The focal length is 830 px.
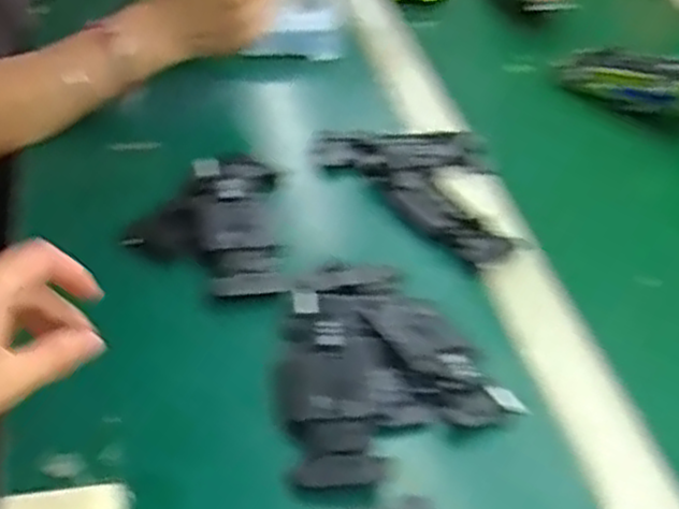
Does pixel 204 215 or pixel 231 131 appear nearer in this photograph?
pixel 204 215

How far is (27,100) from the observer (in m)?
0.587

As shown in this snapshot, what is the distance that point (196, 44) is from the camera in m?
0.617

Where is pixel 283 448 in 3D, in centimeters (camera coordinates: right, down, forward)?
(-2.9, 9.9, 41.9)

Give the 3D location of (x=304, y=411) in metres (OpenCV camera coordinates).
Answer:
(-0.019, 0.083, 0.433)

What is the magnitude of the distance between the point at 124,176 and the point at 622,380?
0.421m

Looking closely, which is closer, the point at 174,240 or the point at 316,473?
the point at 316,473

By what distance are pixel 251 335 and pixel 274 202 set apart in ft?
0.399

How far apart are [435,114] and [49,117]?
13.67 inches

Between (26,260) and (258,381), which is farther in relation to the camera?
(258,381)

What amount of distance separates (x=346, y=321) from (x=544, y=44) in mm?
501

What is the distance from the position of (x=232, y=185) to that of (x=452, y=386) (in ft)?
0.684

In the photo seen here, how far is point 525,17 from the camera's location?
2.898 ft

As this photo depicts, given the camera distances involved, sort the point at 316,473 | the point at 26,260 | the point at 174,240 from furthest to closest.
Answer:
the point at 174,240 > the point at 316,473 > the point at 26,260

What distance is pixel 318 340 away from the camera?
1.517ft

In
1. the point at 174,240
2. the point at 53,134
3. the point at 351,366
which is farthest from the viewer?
the point at 53,134

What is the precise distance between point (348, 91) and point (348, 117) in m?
0.023

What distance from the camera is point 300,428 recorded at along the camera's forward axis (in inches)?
16.85

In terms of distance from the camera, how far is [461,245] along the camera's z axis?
1.833 feet

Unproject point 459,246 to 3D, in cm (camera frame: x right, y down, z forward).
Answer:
(7.7, -0.5, 55.8)

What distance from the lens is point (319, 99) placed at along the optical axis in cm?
74.9

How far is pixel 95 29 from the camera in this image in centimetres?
60.6

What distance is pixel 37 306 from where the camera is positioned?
0.378 m
